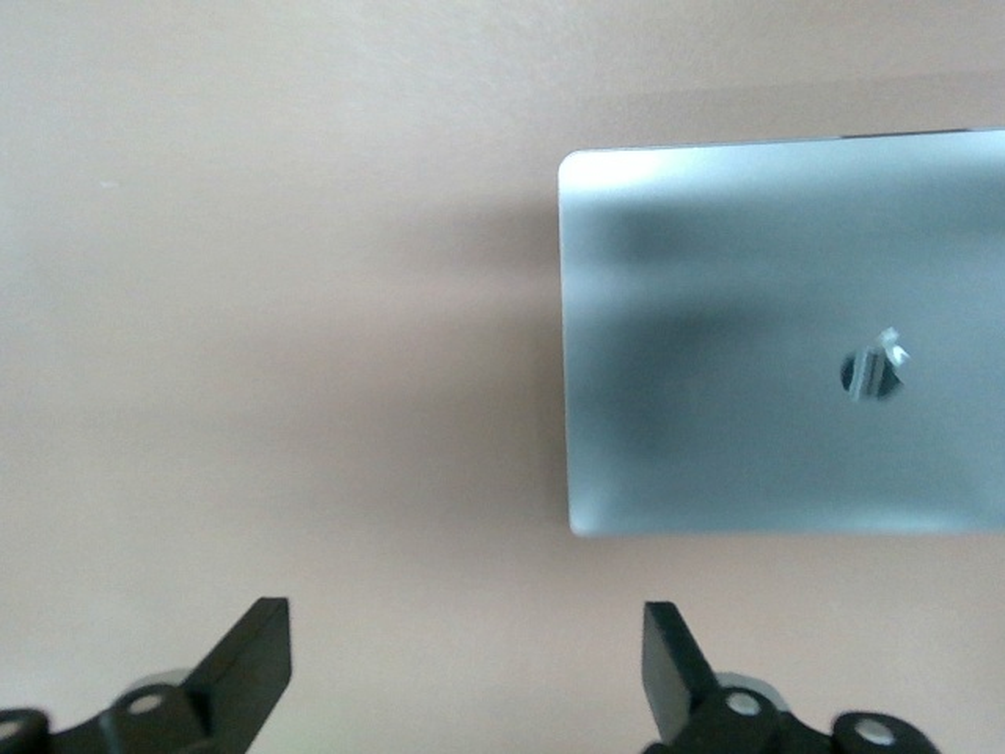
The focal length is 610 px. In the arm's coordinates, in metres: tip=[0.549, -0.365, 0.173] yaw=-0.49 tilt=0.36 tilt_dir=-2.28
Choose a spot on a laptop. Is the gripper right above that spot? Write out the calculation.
Laptop: at (782, 307)
Going straight down, the gripper lands at: (512, 362)
Gap right in the picture ≈ 0.132 m
Gap up in the picture ≈ 0.033 m
Picture right, in the arm's axes = (cos(yaw), sin(yaw)) = (cos(-0.49), sin(-0.49)) = (0.882, -0.471)
Picture up, in the arm's axes = (-sin(yaw), cos(yaw)) = (0.471, 0.882)
Move = gap right × picture right + gap up × picture up = 0.132 × (0.882, -0.471) + 0.033 × (0.471, 0.882) = (0.132, -0.033) m
New position = tip + move = (0.549, -0.365) + (0.132, -0.033) = (0.681, -0.398) m
Distance to move = √(0.132² + (-0.033)²) = 0.136 m
Lined up (within 0.02 m)? 0.136 ≥ 0.02, so no
